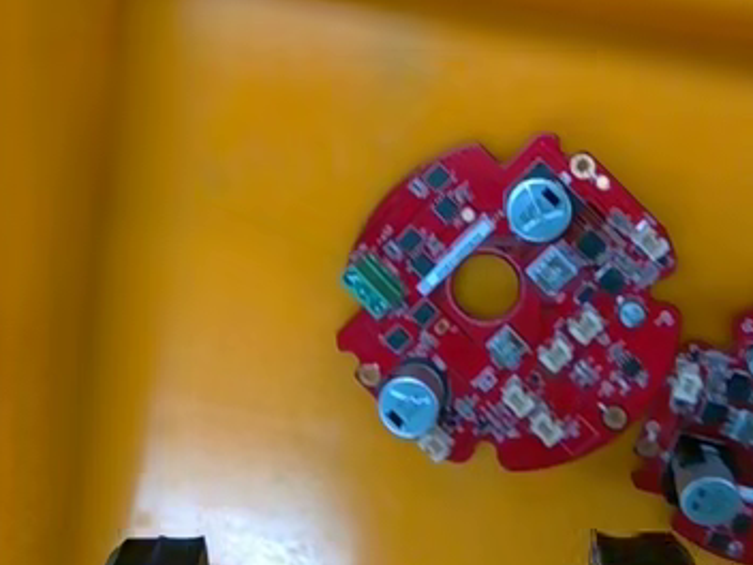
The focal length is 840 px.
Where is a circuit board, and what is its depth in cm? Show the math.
Pixel: (585, 341)
Edges: (390, 429), (627, 191)
Size in pixels = sqrt((627 - 390)**2 + (429 - 191)**2) = 336 px
True size ~ 9.0 cm
Distance from the camera = focal length * true size / size in pixels = 840 * 9.0 / 336 = 22.5 cm
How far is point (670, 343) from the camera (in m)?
0.227
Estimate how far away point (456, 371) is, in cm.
23.7
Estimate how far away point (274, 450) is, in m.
0.256
